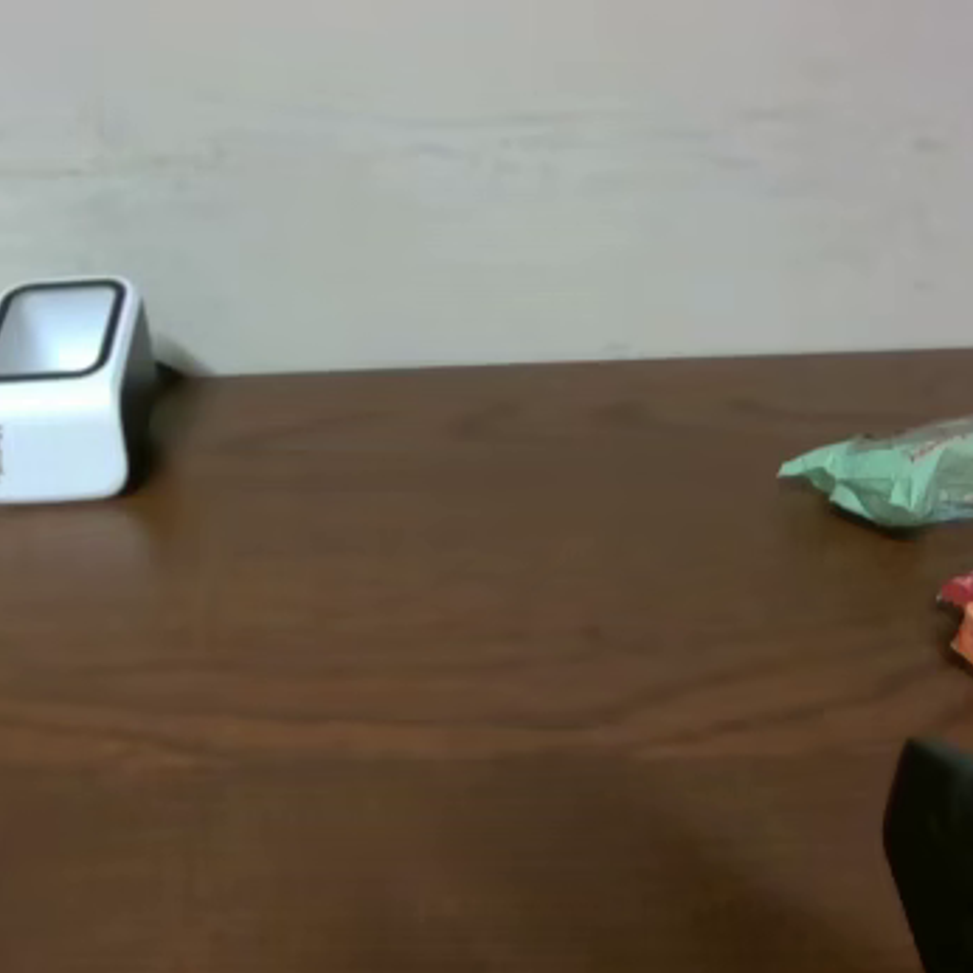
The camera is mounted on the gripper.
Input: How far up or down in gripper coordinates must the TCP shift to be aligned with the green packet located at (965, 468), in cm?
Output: You'd move 8.2 cm down.
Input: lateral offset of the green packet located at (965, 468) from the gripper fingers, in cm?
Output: Estimate: 24.4 cm to the right.
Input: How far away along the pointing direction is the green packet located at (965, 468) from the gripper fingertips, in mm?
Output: 302 mm ahead.
